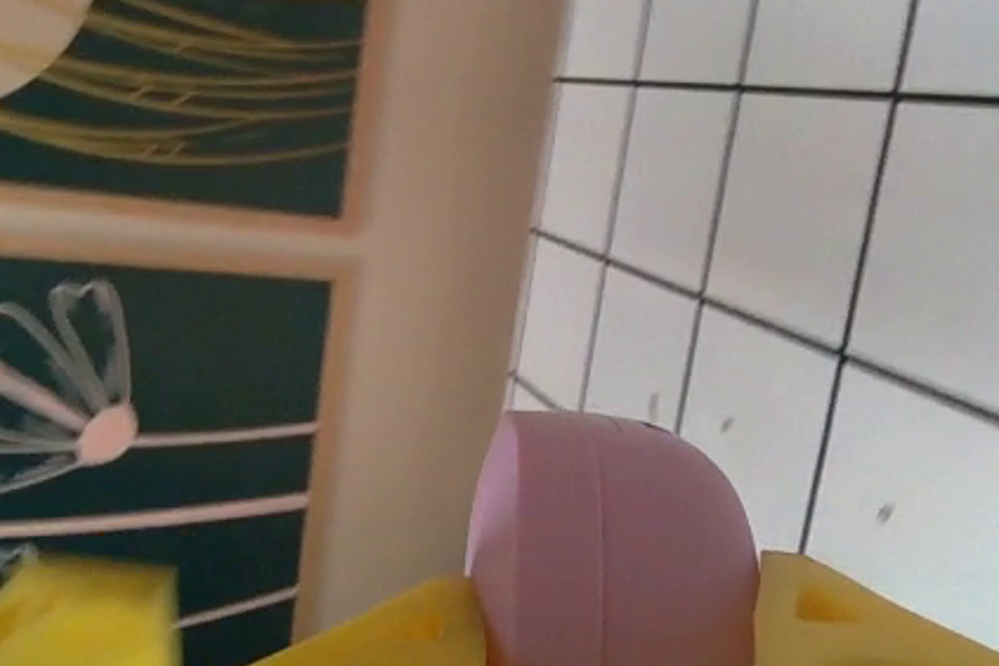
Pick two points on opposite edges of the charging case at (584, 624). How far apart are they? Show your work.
True size ≈ 2.3 cm
Endpoints: (485, 624), (752, 624)
Size in the image = 752 − 485 = 267 px
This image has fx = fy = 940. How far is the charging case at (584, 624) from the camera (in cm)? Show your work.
Distance from the camera = focal length × true size ÷ size in the image = 940 × 2.3 ÷ 267 = 8.1 cm
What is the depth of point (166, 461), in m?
0.628
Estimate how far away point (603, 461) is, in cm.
9.0
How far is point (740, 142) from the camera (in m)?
0.430
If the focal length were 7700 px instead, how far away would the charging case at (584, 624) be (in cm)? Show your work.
Distance from the camera = focal length × true size ÷ size in the image = 7700 × 2.3 ÷ 267 = 66.3 cm
